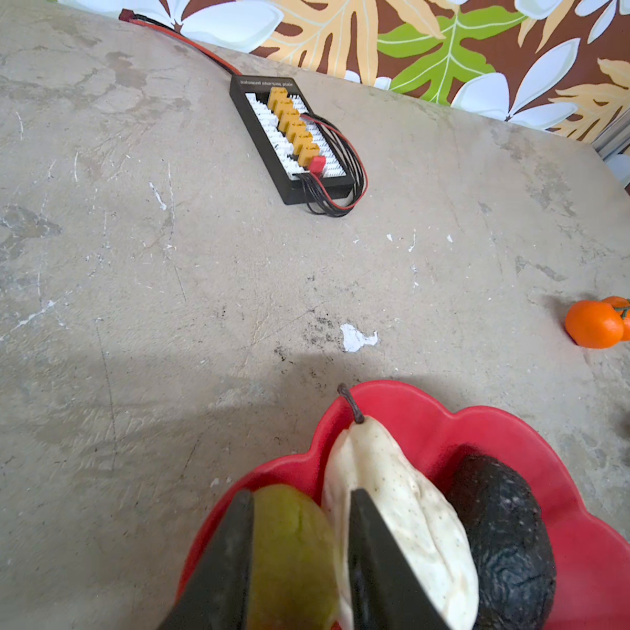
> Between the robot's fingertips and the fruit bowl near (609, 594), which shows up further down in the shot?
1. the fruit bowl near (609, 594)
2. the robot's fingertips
1
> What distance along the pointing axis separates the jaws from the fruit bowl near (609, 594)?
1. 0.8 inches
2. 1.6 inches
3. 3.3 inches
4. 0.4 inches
2
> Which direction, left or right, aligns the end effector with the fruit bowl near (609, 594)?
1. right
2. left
1
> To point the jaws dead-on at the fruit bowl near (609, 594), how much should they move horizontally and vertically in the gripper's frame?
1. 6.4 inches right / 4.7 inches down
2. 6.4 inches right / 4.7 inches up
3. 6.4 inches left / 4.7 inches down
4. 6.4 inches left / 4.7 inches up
1
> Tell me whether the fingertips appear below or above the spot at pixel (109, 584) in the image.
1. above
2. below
1
